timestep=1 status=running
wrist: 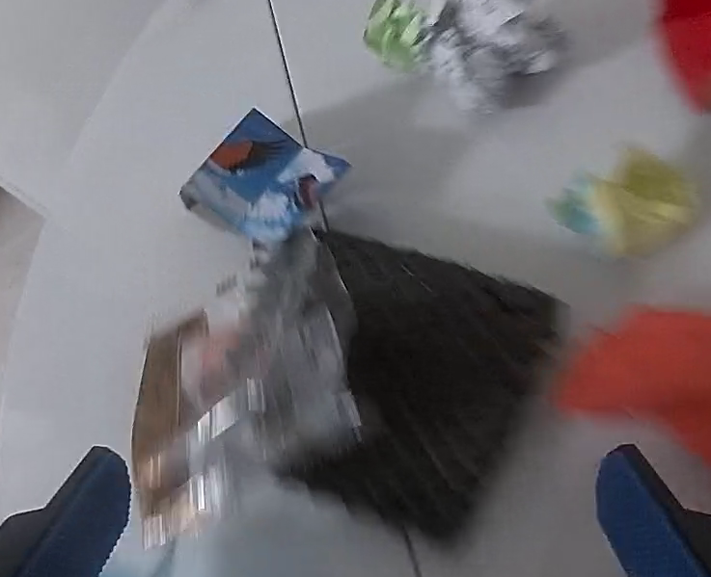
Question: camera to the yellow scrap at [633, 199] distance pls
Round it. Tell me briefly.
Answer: Estimated at 7 inches.

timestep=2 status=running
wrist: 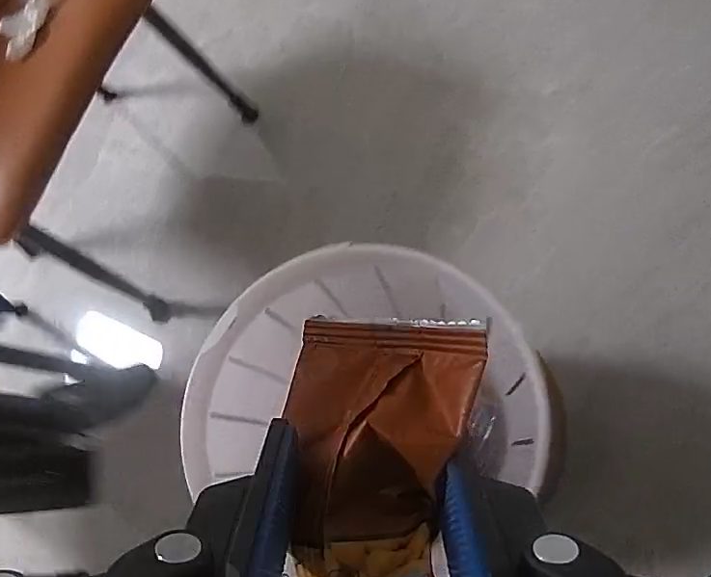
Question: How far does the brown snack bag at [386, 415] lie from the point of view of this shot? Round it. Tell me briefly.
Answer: Its depth is about 5 inches.

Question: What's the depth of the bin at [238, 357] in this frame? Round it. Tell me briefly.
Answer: Somewhere near 18 inches.

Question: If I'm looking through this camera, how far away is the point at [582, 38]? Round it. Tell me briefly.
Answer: It's 39 inches away.

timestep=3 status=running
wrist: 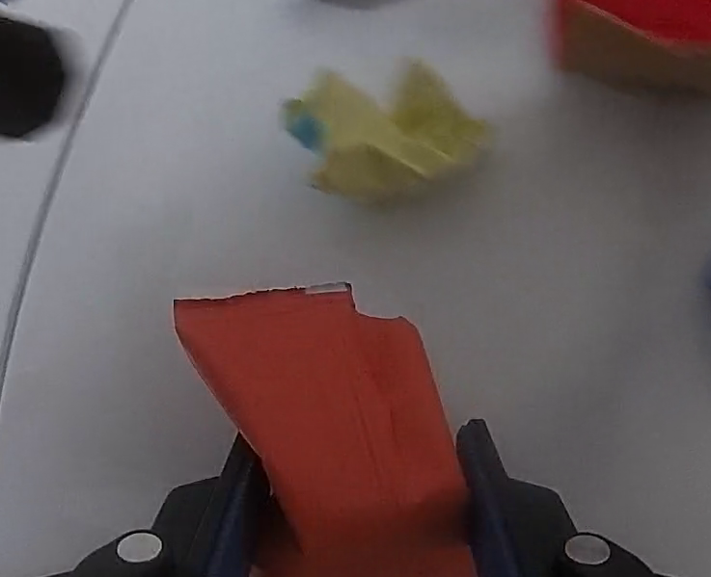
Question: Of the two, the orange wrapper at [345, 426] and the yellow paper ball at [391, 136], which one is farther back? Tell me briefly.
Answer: The yellow paper ball is further.

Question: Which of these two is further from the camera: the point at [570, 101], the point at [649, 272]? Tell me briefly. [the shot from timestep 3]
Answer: The point at [570, 101], I'd say.

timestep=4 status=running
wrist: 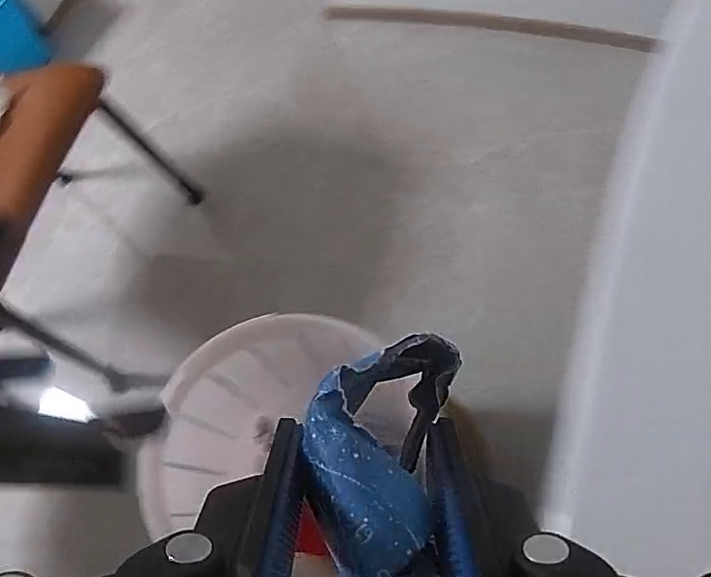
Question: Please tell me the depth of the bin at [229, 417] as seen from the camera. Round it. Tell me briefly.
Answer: Roughly 22 inches from the viewpoint.

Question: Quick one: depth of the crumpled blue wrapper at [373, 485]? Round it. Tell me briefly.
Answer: Estimated at 4 inches.

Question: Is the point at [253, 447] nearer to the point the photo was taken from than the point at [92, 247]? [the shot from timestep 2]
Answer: Yes

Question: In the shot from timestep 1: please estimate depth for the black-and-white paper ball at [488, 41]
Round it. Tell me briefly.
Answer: 9 inches.

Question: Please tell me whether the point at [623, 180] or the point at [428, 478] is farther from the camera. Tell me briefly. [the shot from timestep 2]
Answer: It would be the point at [623, 180].

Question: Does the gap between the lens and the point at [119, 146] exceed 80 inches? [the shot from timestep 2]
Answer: No

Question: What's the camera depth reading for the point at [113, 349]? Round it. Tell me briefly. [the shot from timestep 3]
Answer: Its depth is about 6 inches.

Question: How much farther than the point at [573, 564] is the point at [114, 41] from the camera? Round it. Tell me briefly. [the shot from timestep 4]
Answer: 59 inches, approximately.

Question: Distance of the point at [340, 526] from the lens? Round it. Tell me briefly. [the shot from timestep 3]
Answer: It's roughly 4 inches from the lens.

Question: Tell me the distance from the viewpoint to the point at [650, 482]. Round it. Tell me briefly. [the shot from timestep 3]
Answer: 5 inches, roughly.

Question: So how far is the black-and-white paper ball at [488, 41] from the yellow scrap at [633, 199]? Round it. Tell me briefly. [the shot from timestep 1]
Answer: They're about 3 inches apart.

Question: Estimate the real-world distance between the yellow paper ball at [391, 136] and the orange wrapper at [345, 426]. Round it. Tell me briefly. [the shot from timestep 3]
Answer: 3 inches or so.

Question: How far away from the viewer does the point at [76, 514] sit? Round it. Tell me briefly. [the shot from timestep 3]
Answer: I'd say 6 inches.

